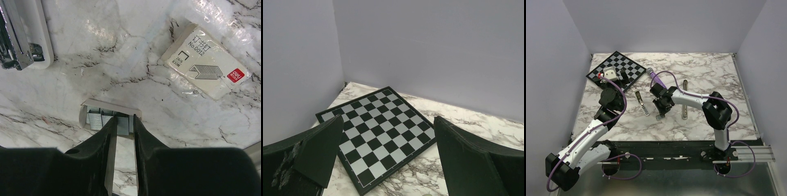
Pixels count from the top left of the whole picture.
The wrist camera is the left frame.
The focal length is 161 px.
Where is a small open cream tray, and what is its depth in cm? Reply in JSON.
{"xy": [112, 105], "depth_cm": 15.5}
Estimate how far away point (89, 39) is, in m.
0.123
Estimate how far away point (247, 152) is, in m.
0.168
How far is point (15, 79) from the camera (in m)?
0.153
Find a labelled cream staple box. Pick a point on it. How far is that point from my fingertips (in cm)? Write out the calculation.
Where the fingertips would meet: pixel (124, 120), depth ~ 14.9 cm
Labelled cream staple box: pixel (208, 57), depth ~ 10.6 cm
Forward = object depth - fingertip depth = 10.6 - 14.9 = -4.3 cm
Right of the fingertips ~ 5.7 cm
Down from the fingertips ~ -4.7 cm
Total distance = sqrt(forward**2 + right**2 + down**2) = sqrt((-4.3)**2 + 5.7**2 + (-4.7)**2) = 8.5 cm
